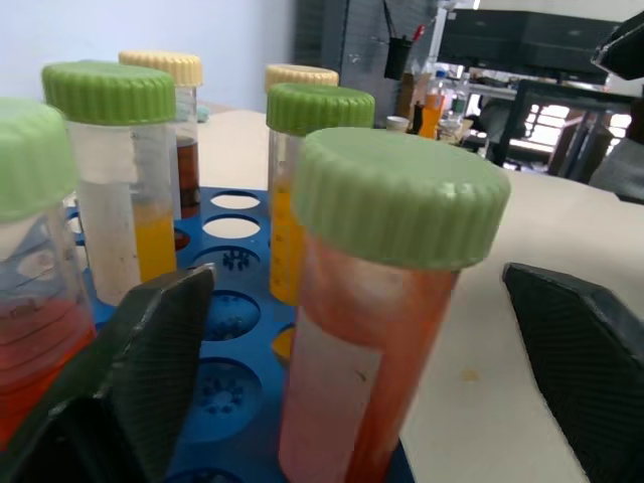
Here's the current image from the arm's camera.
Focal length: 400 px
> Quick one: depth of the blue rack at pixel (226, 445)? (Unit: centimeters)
9.7 centimeters
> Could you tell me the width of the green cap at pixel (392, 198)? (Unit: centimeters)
3.4 centimeters
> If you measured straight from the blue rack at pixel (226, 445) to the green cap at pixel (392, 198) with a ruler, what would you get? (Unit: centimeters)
7.7 centimeters
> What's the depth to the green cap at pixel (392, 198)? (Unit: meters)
0.058 meters
